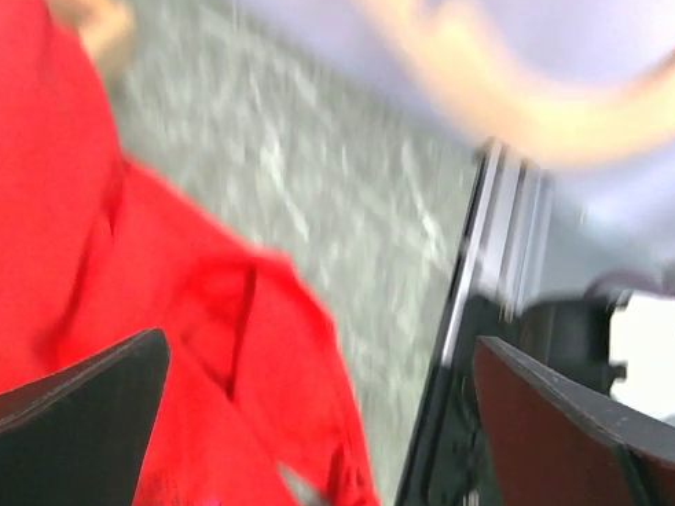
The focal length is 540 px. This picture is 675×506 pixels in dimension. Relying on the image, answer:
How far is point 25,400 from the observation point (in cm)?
9.2

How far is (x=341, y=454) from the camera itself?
0.369 m

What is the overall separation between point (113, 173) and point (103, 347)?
108 millimetres

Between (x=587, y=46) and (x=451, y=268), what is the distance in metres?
0.233

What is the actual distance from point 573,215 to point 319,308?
0.375 metres

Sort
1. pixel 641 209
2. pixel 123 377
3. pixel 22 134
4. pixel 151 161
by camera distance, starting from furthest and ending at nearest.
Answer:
pixel 641 209, pixel 151 161, pixel 22 134, pixel 123 377

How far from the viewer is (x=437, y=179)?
55.0 centimetres

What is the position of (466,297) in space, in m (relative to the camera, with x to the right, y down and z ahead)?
(0.119, 0.041, 0.494)

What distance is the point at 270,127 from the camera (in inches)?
19.00

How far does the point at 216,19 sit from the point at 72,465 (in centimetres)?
48.8

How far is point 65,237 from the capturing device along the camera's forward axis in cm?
30.5

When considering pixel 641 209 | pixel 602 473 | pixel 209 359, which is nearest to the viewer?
pixel 602 473

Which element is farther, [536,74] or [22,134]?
[536,74]

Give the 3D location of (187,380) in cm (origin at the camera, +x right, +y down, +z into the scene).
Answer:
(-9.5, 8.0, 33.6)

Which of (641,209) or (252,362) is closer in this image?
(252,362)

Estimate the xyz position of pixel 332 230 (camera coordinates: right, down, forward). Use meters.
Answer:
(-0.005, -0.019, 0.465)

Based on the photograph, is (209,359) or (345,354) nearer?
(209,359)

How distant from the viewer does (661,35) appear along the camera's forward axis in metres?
0.463

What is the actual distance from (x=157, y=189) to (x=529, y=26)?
0.355 m

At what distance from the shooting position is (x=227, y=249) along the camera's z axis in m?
0.398

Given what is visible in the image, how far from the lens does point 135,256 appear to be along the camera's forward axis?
338 millimetres

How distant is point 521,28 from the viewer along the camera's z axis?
494 mm

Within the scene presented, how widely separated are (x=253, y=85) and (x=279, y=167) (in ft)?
0.280
